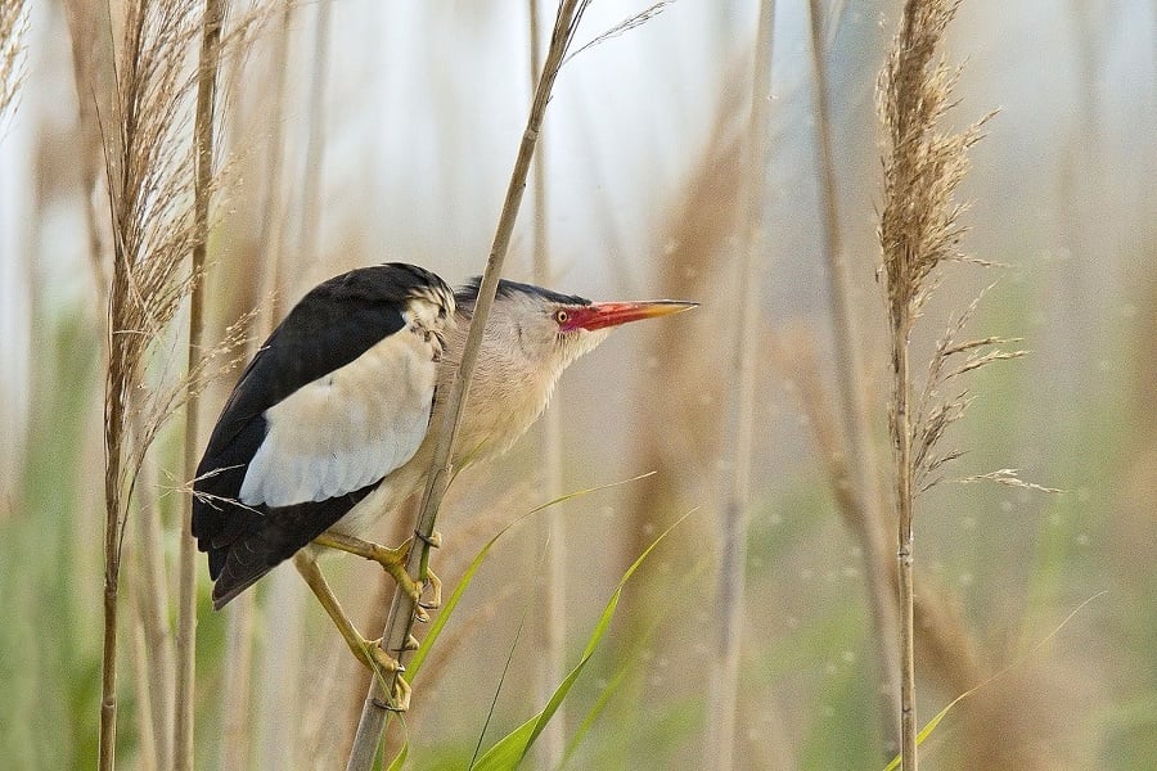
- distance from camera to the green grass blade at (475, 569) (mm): 682
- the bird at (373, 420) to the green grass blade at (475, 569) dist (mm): 122
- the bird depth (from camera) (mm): 770
